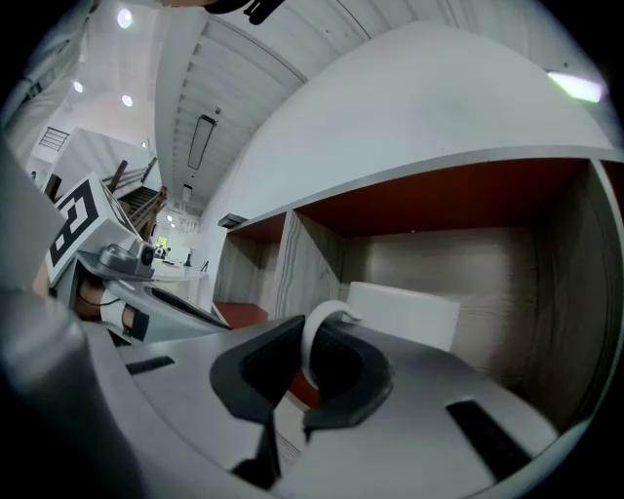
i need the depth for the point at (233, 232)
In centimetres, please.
Roughly 37 cm

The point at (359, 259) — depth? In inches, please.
Roughly 10 in

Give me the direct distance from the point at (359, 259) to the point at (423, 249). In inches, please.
Roughly 4 in

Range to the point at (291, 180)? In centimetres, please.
Roughly 49 cm

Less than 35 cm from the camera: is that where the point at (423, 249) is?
Yes

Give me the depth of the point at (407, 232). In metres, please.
Roughly 0.20 m

